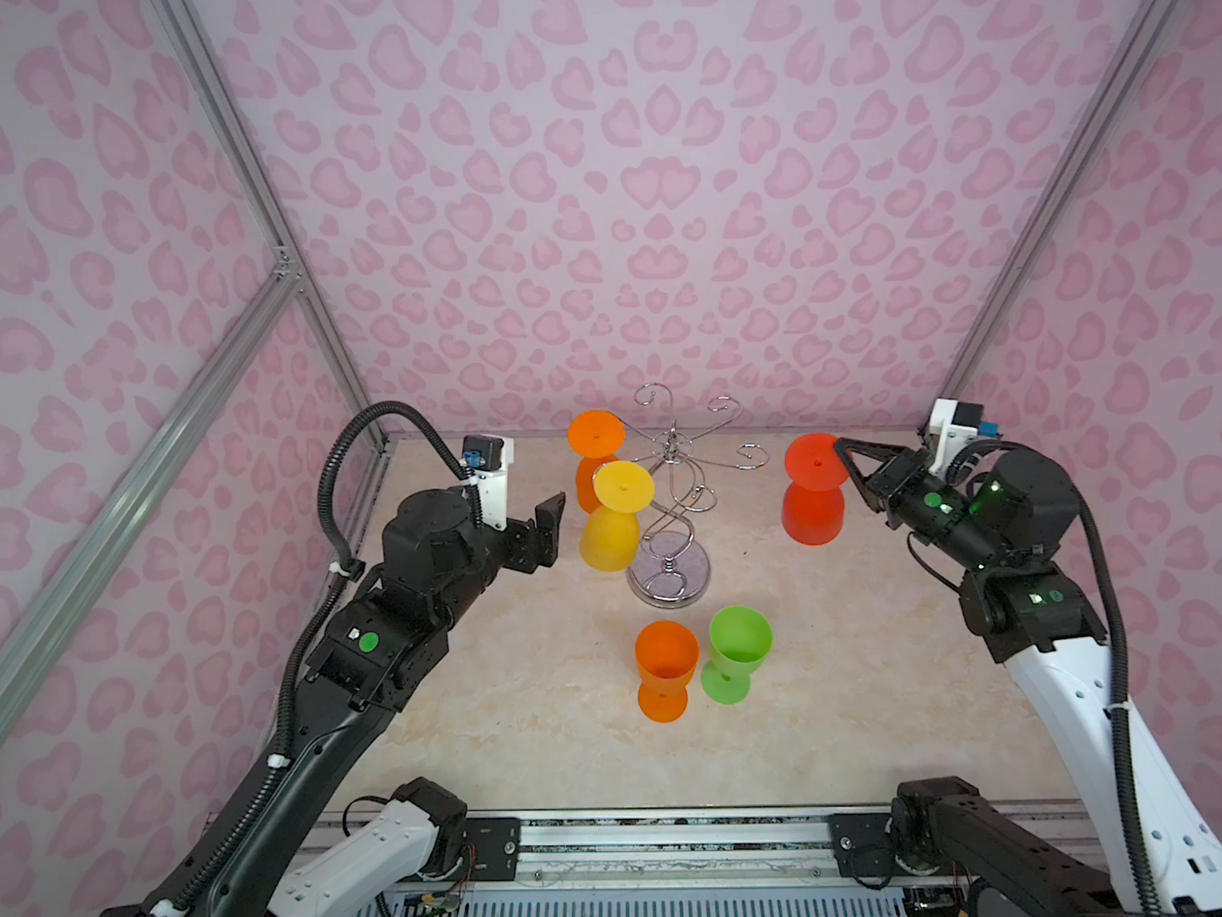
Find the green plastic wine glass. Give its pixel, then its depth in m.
(742, 638), 0.824 m
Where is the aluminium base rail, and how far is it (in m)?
(571, 865), 0.739 m
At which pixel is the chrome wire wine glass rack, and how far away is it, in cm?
(670, 566), 99.5 cm
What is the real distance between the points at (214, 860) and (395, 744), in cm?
47.6
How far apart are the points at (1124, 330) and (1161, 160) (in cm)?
20.8
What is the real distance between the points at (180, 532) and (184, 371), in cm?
20.7
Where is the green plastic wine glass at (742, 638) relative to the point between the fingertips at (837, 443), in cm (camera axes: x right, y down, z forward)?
-7.7, 26.7, 15.9
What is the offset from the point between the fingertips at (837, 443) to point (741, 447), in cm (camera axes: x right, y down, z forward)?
-9.4, 0.1, 7.8
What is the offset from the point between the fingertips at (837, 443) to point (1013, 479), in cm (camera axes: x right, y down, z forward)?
8.3, 4.3, -17.8
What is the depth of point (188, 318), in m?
0.747
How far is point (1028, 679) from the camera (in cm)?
47.6
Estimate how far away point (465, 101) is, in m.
0.806
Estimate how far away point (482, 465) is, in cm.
54.2
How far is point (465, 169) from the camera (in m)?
0.868
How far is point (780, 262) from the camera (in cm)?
98.2
